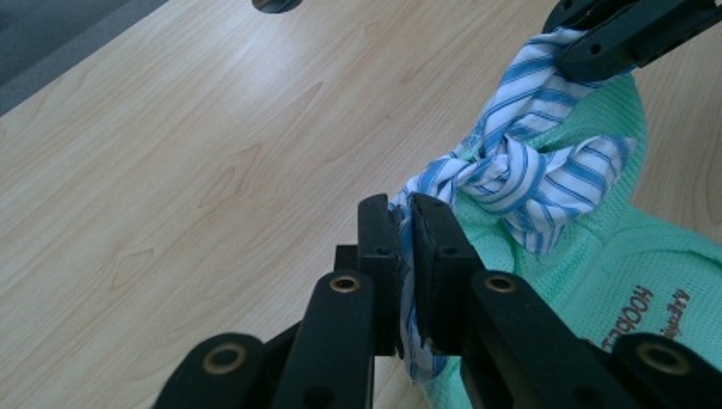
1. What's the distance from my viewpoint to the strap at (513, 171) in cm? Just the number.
9.7
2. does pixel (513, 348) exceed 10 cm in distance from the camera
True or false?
False.
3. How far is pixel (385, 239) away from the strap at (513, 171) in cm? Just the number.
4.2
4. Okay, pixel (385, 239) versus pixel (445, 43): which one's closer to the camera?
pixel (385, 239)
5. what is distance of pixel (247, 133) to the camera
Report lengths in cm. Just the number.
27.0
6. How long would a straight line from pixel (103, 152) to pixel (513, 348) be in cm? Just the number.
30.6
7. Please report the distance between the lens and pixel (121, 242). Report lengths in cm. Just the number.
23.5
